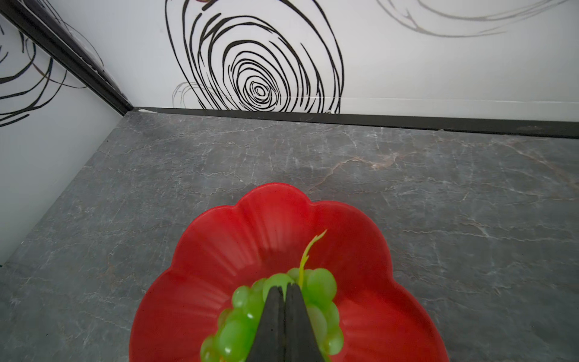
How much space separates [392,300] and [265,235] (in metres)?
0.133

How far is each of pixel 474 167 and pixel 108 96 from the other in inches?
29.30

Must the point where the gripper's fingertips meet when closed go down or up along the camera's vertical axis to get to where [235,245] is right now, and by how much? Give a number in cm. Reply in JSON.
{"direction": "down", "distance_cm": 2.1}

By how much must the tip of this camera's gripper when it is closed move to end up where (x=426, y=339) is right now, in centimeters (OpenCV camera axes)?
(9.4, 4.8, 3.9)

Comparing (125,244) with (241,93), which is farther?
(241,93)

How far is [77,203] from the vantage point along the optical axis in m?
0.399

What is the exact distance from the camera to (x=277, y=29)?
0.277m

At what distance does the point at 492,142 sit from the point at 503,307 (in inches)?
6.29

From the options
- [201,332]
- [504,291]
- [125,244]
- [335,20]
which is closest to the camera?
[504,291]

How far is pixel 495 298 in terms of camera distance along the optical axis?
169 millimetres

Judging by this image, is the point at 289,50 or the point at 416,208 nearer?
the point at 416,208

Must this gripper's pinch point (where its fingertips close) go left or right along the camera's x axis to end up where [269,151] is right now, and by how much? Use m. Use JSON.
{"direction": "left", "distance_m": 0.022}

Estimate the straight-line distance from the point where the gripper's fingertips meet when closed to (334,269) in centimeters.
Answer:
12.1

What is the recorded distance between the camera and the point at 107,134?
54.3cm

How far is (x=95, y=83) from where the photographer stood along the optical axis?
493mm

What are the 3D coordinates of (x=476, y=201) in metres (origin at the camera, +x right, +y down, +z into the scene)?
(0.197, 0.021, 0.206)

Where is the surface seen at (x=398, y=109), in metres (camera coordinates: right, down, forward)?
(0.170, -0.097, 0.298)

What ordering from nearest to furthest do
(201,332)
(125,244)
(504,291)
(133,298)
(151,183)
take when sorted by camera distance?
(504,291), (201,332), (133,298), (125,244), (151,183)

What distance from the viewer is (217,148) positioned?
0.354 m

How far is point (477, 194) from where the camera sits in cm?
20.9

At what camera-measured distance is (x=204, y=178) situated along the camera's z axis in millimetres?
331

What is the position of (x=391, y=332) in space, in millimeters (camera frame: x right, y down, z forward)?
(82, 107, 152)

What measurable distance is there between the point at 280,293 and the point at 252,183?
0.218 metres

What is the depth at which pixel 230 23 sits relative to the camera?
295mm

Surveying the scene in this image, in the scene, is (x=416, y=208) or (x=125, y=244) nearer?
(x=416, y=208)

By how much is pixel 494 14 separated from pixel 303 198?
24.2 centimetres

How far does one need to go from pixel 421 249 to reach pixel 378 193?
0.067 m
